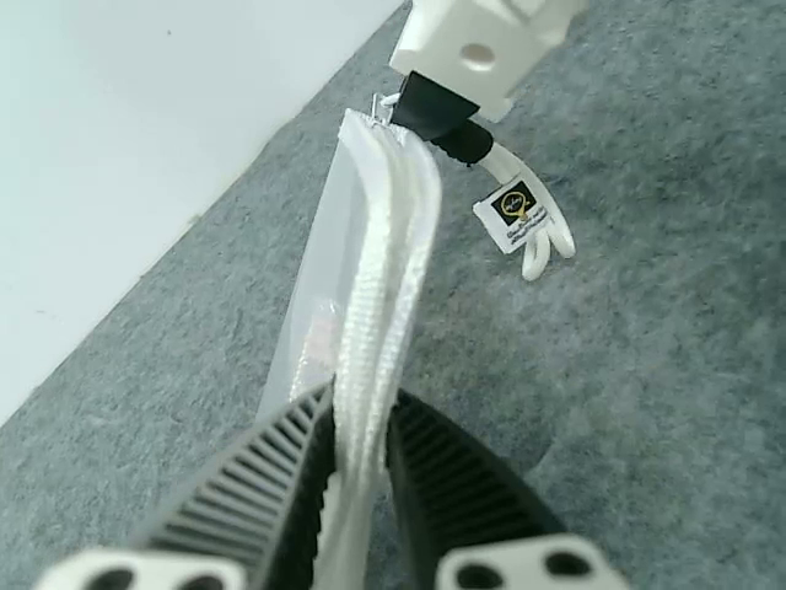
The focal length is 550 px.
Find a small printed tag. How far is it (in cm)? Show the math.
Position in the image: (511, 214)
Edge pixels: (489, 231), (535, 197)
Size in the image = sqrt((535 - 489)^2 + (231 - 197)^2) = 57 px
Physical size ≈ 2.6 cm
Distance = focal length * physical size / size in the image = 550 * 2.6 / 57 = 25.1 cm
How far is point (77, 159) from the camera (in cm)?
44.5
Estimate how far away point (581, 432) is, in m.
0.229
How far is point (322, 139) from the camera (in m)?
0.487
